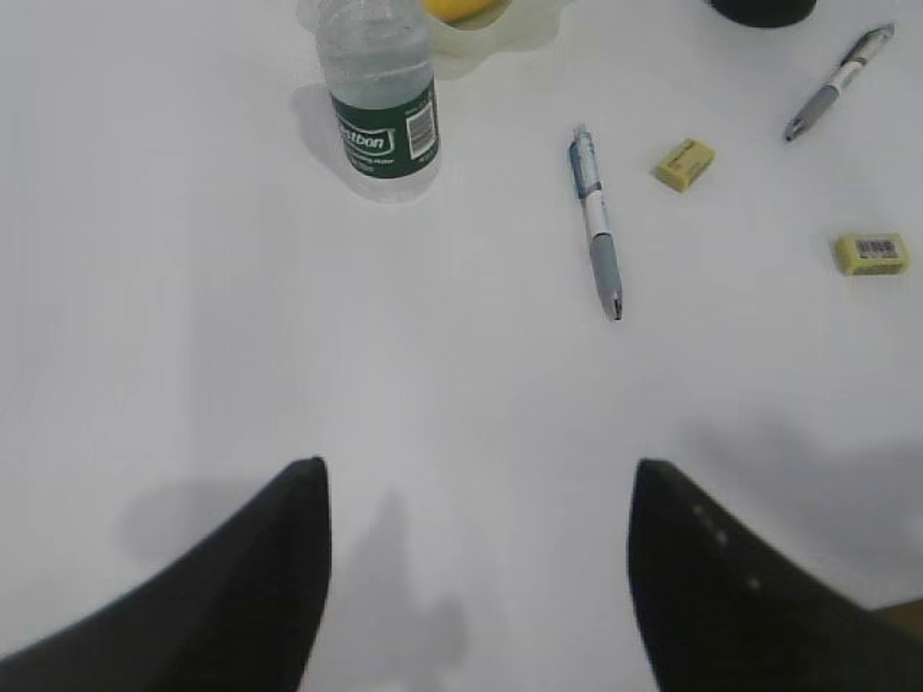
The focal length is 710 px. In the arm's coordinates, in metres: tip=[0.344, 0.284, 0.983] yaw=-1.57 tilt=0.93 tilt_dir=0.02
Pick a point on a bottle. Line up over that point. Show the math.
Bottle: at (372, 42)
Spot straight below the gripper: (478, 661)
Error right in the image: about -0.052 m
Error up in the image: about 0.262 m
Image right, in the arm's axes = (cos(yaw), sin(yaw)) = (cos(-1.57), sin(-1.57)) = (0.001, -1.000)
Image up, in the arm's axes = (-sin(yaw), cos(yaw)) = (1.000, 0.001)
Move = error right * image right + error up * image up = -0.052 * (0.001, -1.000) + 0.262 * (1.000, 0.001) = (0.262, 0.052) m
Goal = tip + move = (0.344, 0.284) + (0.262, 0.052) = (0.606, 0.336) m
Distance to move = sqrt(0.262^2 + 0.052^2) = 0.267 m
Lined up before moving (within 0.02 m)? 0.267 >= 0.02, so no
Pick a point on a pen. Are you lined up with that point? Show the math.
Pen: at (584, 166)
Spot straight below the gripper: (478, 661)
Error right in the image: about 0.064 m
Error up in the image: about 0.273 m
Image right, in the arm's axes = (cos(yaw), sin(yaw)) = (cos(-1.57), sin(-1.57)) = (0.001, -1.000)
Image up, in the arm's axes = (-sin(yaw), cos(yaw)) = (1.000, 0.001)
Move = error right * image right + error up * image up = 0.064 * (0.001, -1.000) + 0.273 * (1.000, 0.001) = (0.273, -0.064) m
Goal = tip + move = (0.344, 0.284) + (0.273, -0.064) = (0.617, 0.220) m
Distance to move = sqrt(0.273^2 + (-0.064)^2) = 0.280 m
Lined up (within 0.02 m)? 0.280 >= 0.02, so no
